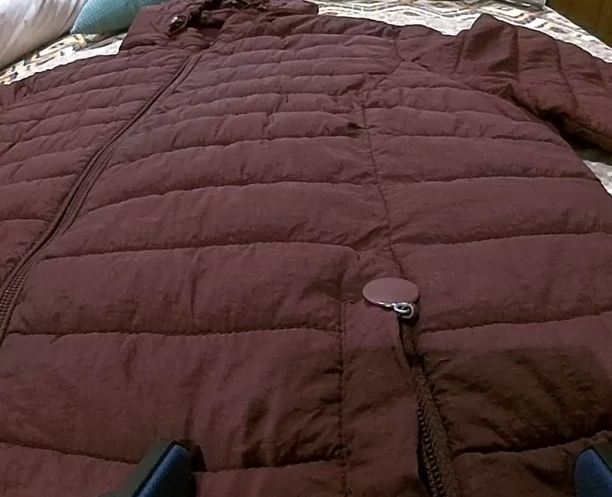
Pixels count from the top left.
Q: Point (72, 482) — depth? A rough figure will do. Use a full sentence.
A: Along the camera's viewing axis, point (72, 482) is 9 cm out.
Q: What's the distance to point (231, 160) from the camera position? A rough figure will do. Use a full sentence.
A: Point (231, 160) sits 20 cm from the camera.
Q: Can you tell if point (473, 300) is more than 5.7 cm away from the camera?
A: yep
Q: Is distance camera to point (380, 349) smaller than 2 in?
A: nope
